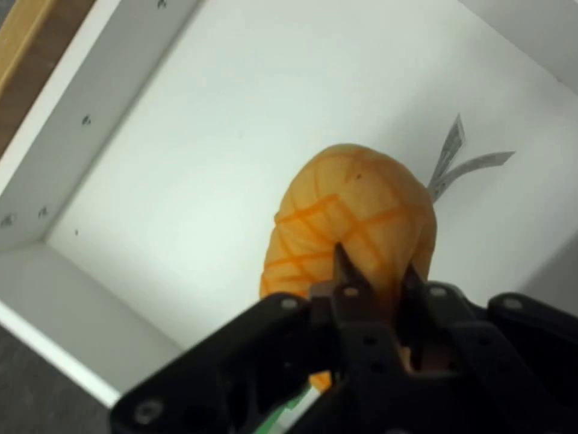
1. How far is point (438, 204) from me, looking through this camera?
About 359 mm
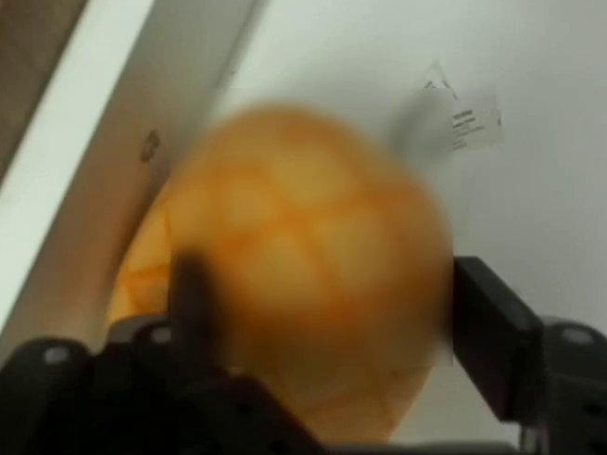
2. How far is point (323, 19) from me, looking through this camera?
About 226 mm
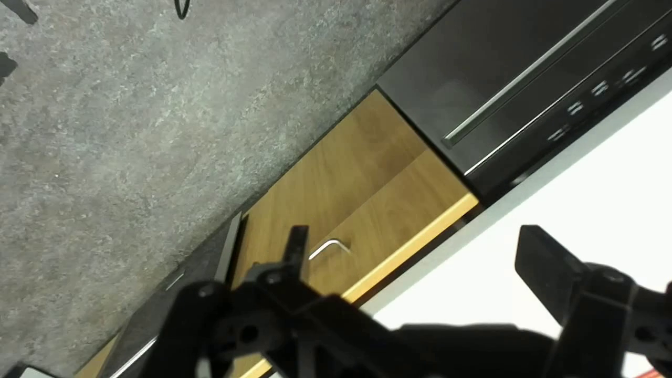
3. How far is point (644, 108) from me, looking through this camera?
About 373 mm
